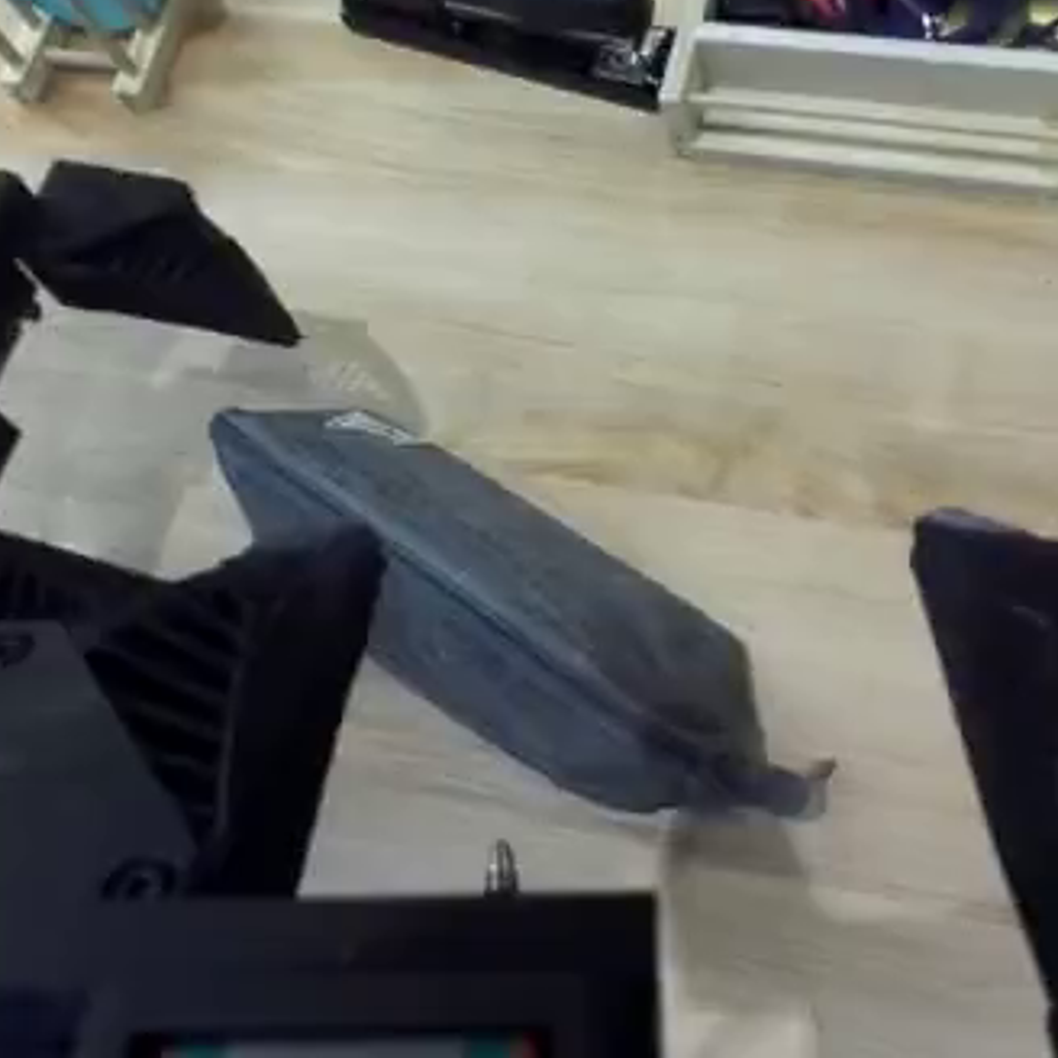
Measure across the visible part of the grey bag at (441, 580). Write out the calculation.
Real span ≈ 25.5 cm
Endpoints: (214, 438), (811, 811)
Span in pixels = √((811 - 214)² + (811 - 438)²) = 704 px
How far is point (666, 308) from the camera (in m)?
0.52
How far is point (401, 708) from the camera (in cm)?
47.1
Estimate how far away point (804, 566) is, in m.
0.47
